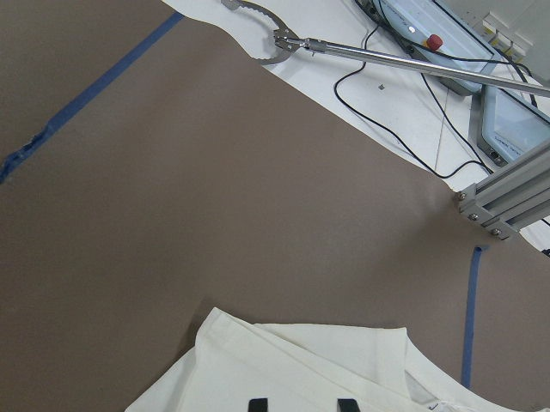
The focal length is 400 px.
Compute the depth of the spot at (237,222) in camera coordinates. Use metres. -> 0.327 metres
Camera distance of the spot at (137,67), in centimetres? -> 36.0 centimetres
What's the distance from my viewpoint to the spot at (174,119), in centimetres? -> 34.9 centimetres
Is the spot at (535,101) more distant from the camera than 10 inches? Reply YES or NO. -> YES
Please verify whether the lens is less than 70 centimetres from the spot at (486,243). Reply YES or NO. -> YES
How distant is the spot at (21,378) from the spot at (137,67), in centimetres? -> 26.2 centimetres
